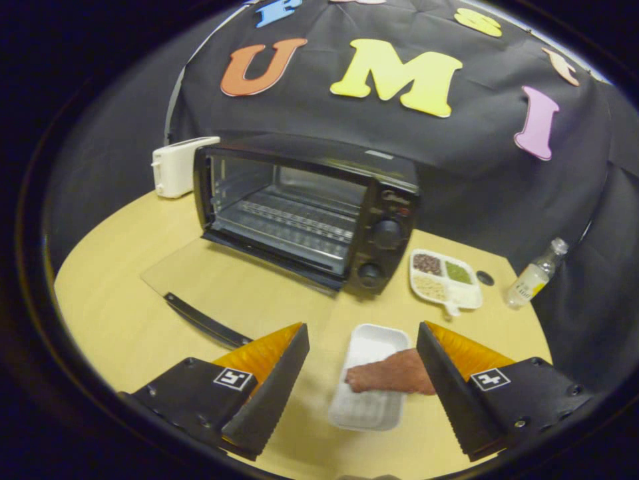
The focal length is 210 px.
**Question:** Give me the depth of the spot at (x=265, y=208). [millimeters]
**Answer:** 450

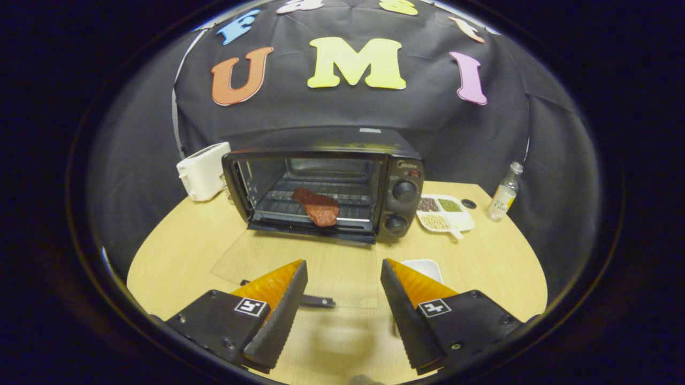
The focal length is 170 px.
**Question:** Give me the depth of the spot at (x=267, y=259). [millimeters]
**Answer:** 282

